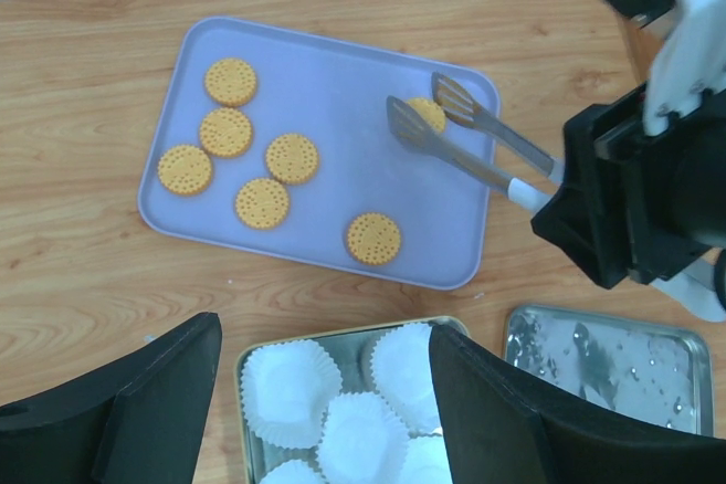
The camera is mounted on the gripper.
(1) To correct an aim that landed on the silver lid when the cookies was the target, which way in the image should it move, left or right?
[A] left
[B] right
Solution: A
(2) If this picture were projected onto a translucent screen, which side would the silver lid be on for someone watching from behind it: left or right?
[A] right
[B] left
Solution: B
(3) Which gripper side, right or left, should face the cookies for a sideways push, as the camera sees it?
[A] left
[B] right
Solution: A
